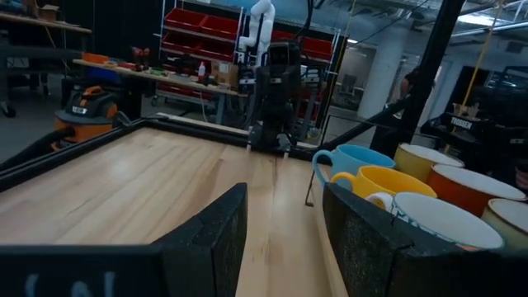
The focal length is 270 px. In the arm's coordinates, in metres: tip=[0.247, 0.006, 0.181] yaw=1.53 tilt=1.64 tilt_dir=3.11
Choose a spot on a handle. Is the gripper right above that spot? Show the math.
Handle: at (319, 153)
Going straight down, the gripper lands: below the picture
Error right in the picture ~ 0.089 m
Error up in the picture ~ 0.315 m
Picture right, in the arm's axes = (cos(yaw), sin(yaw)) = (cos(1.53), sin(1.53)) = (0.041, 0.999)
Picture up, in the arm's axes = (-sin(yaw), cos(yaw)) = (-0.999, 0.041)
Move = error right * picture right + error up * picture up = 0.089 * (0.041, 0.999) + 0.315 * (-0.999, 0.041) = (-0.311, 0.102) m
Target = tip + move = (0.247, 0.006) + (-0.311, 0.102) = (-0.064, 0.108) m
Distance to move = sqrt((-0.311)**2 + 0.102**2) = 0.327 m
Lined up (within 0.02 m)? 0.327 >= 0.02, so no
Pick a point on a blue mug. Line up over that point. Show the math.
Blue mug: at (352, 161)
Going straight down, the gripper lands: below the picture
Error right in the picture ~ 0.123 m
Error up in the picture ~ 0.258 m
Picture right, in the arm's axes = (cos(yaw), sin(yaw)) = (cos(1.53), sin(1.53)) = (0.041, 0.999)
Picture up, in the arm's axes = (-sin(yaw), cos(yaw)) = (-0.999, 0.041)
Move = error right * picture right + error up * picture up = 0.123 * (0.041, 0.999) + 0.258 * (-0.999, 0.041) = (-0.253, 0.133) m
Target = tip + move = (0.247, 0.006) + (-0.253, 0.133) = (-0.006, 0.139) m
Distance to move = sqrt((-0.253)**2 + 0.133**2) = 0.286 m
Lined up already (within 0.02 m)? 0.286 >= 0.02, so no
